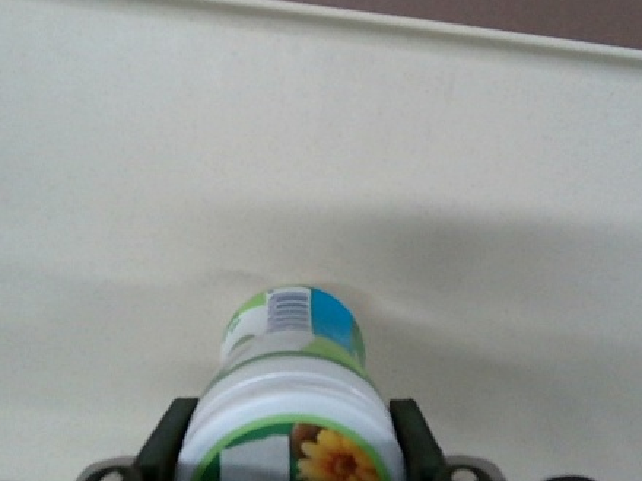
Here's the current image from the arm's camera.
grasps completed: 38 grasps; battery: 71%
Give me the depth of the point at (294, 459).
124 millimeters
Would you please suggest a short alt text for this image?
Gripper holding a labelled white container
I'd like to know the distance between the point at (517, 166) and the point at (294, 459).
147 millimeters
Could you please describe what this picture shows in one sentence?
A white plastic container with a green, blue and white label, including a yellow flower picture, is held between two black gripper fingers above a plain off-white surface.
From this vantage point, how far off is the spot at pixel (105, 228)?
227 millimeters
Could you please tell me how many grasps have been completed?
38 grasps
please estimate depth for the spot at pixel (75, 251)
229 millimeters
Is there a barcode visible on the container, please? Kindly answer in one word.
Yes
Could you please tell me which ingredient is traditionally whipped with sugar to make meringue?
Egg whites
